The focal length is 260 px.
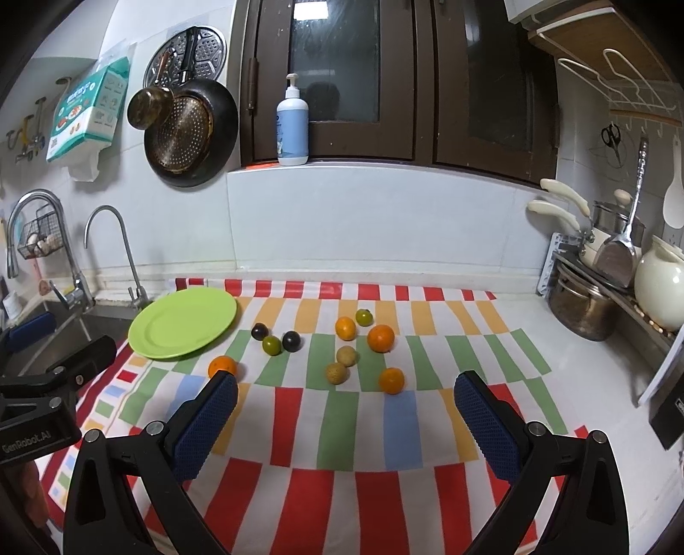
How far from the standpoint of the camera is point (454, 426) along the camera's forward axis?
0.849 ft

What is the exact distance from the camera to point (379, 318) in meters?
0.459

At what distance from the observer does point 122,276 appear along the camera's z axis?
52.1cm

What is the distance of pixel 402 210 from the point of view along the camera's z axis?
0.477 m

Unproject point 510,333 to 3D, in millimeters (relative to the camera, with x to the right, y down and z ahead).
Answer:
(297, 71, 406)

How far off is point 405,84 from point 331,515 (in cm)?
68.4

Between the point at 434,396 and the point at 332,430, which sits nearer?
the point at 332,430

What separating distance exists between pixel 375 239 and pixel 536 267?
42.2cm

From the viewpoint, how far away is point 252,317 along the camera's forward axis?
449 millimetres

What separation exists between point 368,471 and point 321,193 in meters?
0.442

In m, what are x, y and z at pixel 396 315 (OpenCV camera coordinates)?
(0.089, 0.039, 0.465)

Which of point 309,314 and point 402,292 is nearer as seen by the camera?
point 309,314

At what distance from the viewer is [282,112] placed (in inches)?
15.22

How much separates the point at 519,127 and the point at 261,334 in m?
0.711

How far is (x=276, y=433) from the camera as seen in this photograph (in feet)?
0.829

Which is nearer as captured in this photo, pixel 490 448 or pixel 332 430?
pixel 490 448

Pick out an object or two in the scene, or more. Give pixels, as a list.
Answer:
- white jug (658, 290)

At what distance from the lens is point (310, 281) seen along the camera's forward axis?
1.736 feet
